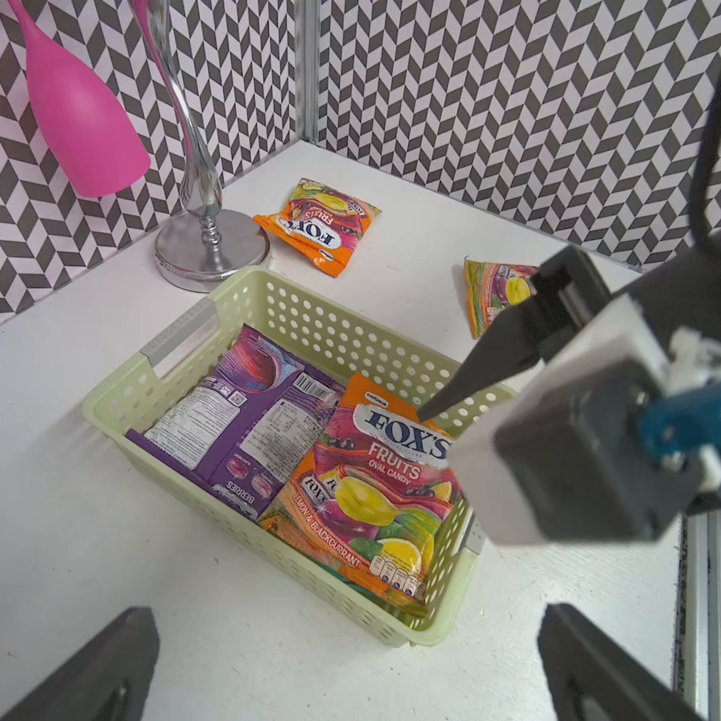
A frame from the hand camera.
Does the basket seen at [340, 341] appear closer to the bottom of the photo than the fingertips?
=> No.
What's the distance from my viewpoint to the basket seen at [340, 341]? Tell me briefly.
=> Its depth is about 0.415 meters.
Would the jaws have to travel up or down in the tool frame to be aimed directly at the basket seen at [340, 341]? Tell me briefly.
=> Shift down.
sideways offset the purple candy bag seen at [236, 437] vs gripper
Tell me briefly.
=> About 0.074 meters left.
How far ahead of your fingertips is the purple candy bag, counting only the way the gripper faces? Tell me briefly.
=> About 0.227 meters.
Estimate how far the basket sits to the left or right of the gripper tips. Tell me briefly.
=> About 0.019 meters right, I think.
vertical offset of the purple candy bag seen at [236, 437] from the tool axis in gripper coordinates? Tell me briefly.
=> It's 0.110 meters down.
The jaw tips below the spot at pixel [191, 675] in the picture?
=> No.
